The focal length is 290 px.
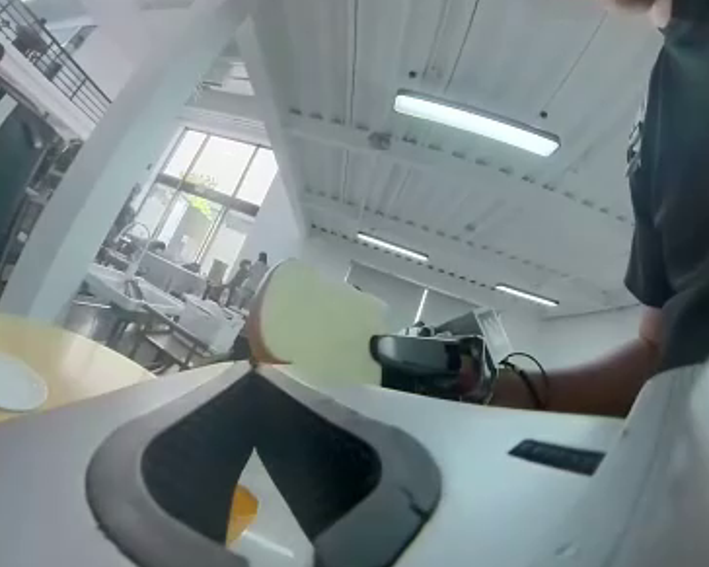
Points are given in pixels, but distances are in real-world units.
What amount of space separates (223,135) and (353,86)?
3.970 m

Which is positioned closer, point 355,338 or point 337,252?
point 355,338

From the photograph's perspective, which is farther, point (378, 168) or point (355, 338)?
point (378, 168)

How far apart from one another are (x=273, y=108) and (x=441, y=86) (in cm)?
145.6

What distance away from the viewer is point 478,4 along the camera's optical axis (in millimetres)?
1282

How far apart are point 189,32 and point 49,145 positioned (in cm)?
93.4

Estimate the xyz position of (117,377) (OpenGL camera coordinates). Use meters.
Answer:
(-0.554, -0.267, -0.580)

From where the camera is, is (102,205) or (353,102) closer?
(102,205)

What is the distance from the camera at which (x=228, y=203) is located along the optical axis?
4662 mm

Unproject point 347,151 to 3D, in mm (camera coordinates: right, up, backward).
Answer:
(-22, 1485, -3174)

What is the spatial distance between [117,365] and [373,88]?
8.241 feet

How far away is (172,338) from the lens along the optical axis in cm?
107.9

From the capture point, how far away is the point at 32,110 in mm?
618

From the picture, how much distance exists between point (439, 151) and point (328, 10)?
1.679 m

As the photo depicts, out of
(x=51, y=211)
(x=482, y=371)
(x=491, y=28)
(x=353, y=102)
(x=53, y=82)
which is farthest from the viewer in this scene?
(x=53, y=82)

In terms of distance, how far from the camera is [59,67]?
3008 mm

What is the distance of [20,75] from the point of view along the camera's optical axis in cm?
216.0

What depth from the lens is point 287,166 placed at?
3.427 metres

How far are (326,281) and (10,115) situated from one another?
1.520 meters

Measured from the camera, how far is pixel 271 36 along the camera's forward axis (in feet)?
5.380

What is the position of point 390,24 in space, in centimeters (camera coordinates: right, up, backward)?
(35.7, 164.0, -152.7)

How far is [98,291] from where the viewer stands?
98.6 cm

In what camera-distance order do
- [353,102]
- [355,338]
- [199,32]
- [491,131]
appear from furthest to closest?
[353,102] > [491,131] > [199,32] > [355,338]
